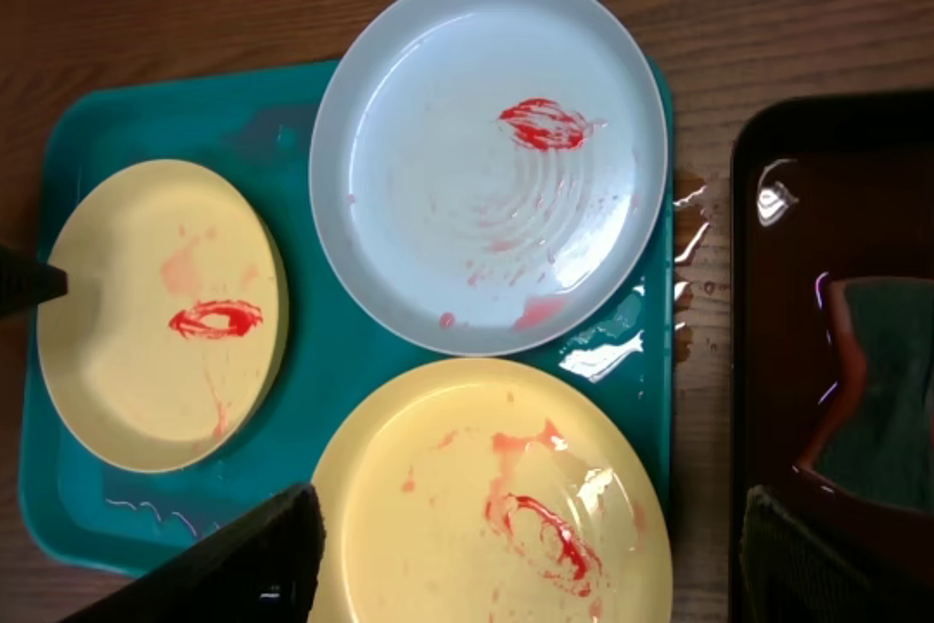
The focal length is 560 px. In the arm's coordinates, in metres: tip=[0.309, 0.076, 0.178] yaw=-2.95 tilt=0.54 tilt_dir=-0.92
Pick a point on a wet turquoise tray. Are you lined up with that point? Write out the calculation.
Wet turquoise tray: at (113, 518)
Spot straight below the gripper: (628, 401)
Gap right in the image ~ -0.329 m
Gap up in the image ~ -0.090 m
Image right, in the arm's axes = (cos(yaw), sin(yaw)) = (cos(-2.95), sin(-2.95)) = (-0.982, -0.190)
Image up, in the arm's axes = (-sin(yaw), cos(yaw)) = (0.190, -0.982)
Move = gap right * image right + gap up * image up = -0.329 * (-0.982, -0.190) + (-0.090) * (0.190, -0.982) = (0.306, 0.151) m
Goal = tip + move = (0.309, 0.076) + (0.306, 0.151) = (0.615, 0.227) m
Length of the move = sqrt(0.306**2 + 0.151**2) = 0.341 m
Lined up (within 0.02 m)? 0.341 >= 0.02, so no
